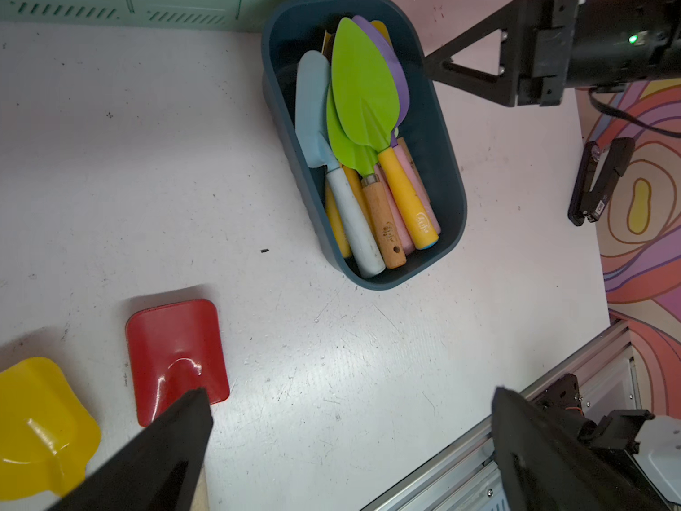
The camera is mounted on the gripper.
the red shovel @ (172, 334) sideways distance from gripper ... 14.2 cm left.
TCP approach distance the red shovel ... 12.1 cm.
